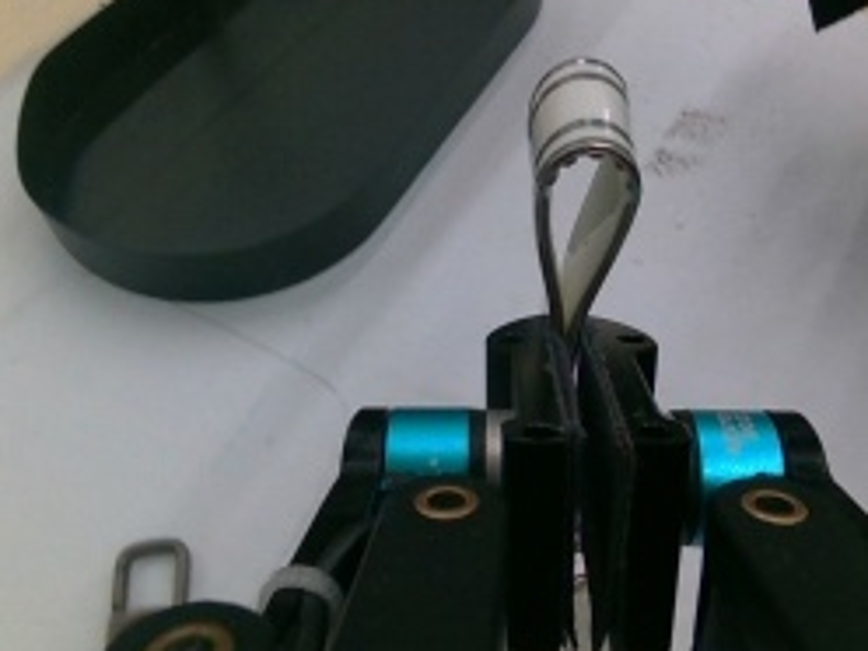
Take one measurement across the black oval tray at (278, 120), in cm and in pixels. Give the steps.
Actual size ≈ 17.7 cm
Edges: (22, 113), (463, 113)
Apparent size = 463 - 22 = 441 px
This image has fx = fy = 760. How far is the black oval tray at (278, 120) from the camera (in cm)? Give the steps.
Depth = focal length · actual size / apparent size = 760 · 17.7 / 441 = 30.5 cm
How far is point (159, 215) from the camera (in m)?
0.305
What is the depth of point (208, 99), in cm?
34.2
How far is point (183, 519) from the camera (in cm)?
24.2
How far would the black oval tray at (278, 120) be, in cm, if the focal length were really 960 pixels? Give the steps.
Depth = focal length · actual size / apparent size = 960 · 17.7 / 441 = 38.5 cm
